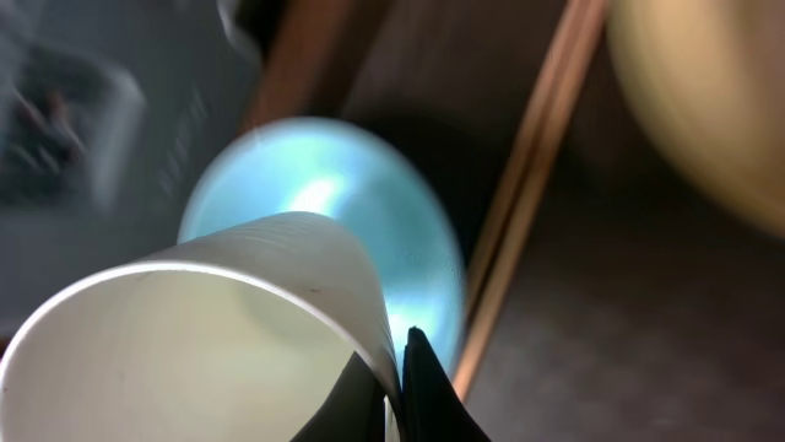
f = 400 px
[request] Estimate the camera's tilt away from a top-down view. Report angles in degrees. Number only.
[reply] 20
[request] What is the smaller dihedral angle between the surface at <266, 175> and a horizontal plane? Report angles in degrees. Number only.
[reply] 73
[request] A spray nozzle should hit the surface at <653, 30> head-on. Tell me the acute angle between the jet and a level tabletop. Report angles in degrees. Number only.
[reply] 78
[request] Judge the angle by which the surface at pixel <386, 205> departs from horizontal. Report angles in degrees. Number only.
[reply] 6
